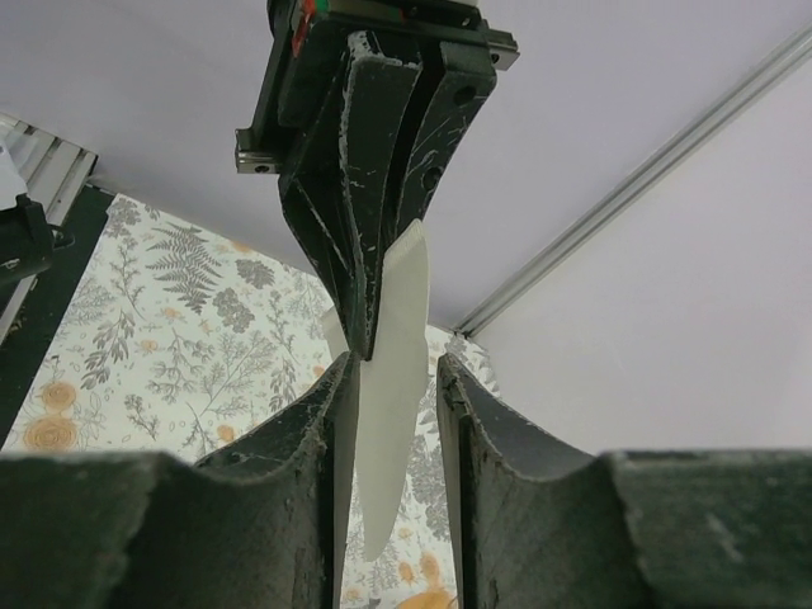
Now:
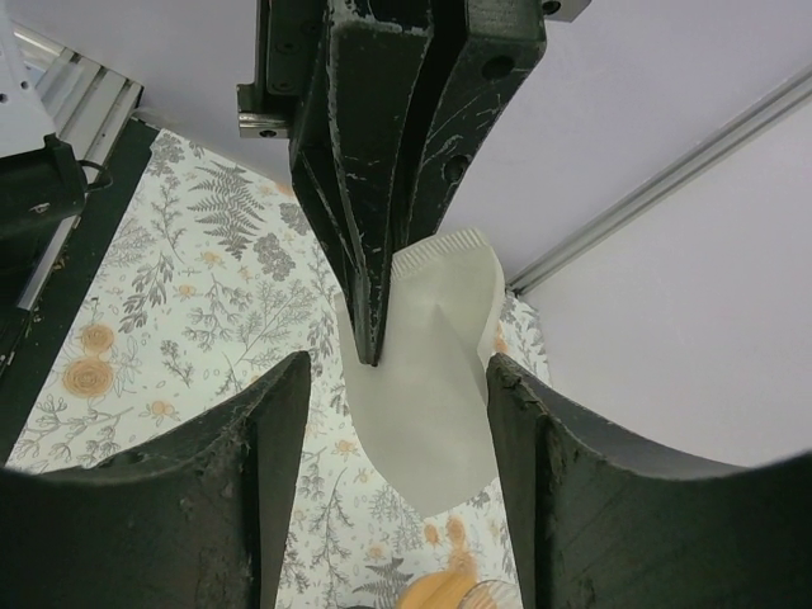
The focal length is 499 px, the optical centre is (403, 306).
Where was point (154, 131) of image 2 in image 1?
[109, 196]
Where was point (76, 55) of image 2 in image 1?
[30, 127]
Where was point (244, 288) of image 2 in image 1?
[205, 341]
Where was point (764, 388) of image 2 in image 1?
[695, 399]
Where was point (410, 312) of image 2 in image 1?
[388, 307]
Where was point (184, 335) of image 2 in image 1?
[148, 389]
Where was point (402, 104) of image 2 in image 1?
moved
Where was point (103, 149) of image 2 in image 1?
[59, 214]
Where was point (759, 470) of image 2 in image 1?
on the gripper
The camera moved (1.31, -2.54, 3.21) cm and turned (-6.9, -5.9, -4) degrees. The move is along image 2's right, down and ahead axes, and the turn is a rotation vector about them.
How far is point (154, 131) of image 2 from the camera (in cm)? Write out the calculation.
Same point in image 1: (109, 196)
Lens distortion: small
Without the rotation = (109, 196) rotated by (6.9, 5.9, 4) degrees = (176, 120)
Disparity in x = 176 - 154 = 22 px
Pixels from centre = 176 - 403 = -227 px
Depth = (focal length * move right - pixels from centre * move ahead) / disparity = (499 * 1.31 - (-227) * 3.21) / 22 = (653.69 - (-728.67)) / 22 = 1382.36 / 22 = 62.8 cm
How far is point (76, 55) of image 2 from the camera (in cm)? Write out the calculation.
Same point in image 1: (30, 127)
Lens distortion: small
Without the rotation = (30, 127) rotated by (6.9, 5.9, 4) degrees = (102, 47)
Disparity in x = 102 - 76 = 26 px
Pixels from centre = 102 - 403 = -301 px
Depth = (focal length * move right - pixels from centre * move ahead) / disparity = (499 * 1.31 - (-301) * 3.21) / 26 = (653.69 - (-966.21)) / 26 = 1619.9 / 26 = 62.3 cm
